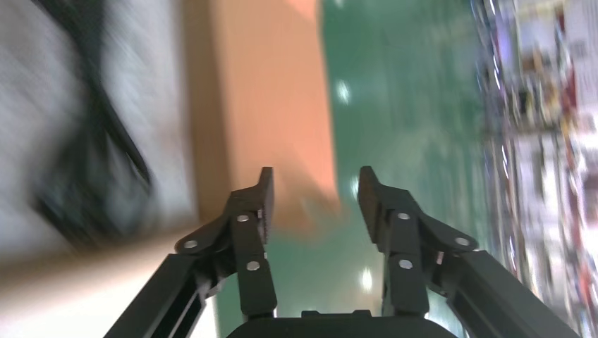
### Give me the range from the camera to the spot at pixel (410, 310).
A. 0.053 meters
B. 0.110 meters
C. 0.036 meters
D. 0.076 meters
D

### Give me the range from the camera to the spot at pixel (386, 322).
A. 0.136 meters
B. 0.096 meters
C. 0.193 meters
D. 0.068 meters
D

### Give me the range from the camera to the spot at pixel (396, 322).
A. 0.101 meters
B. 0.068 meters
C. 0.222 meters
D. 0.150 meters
B

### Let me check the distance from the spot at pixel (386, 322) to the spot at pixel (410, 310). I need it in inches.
0.5 inches

